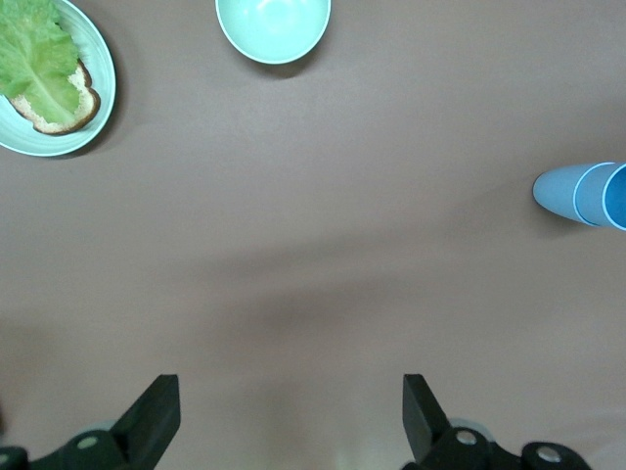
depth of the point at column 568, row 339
About 0.61 metres
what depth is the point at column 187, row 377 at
About 0.59 metres
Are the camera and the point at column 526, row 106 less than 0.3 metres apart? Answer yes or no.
No
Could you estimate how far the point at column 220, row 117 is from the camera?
About 0.52 metres
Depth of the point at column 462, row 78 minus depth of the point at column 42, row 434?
About -0.08 metres
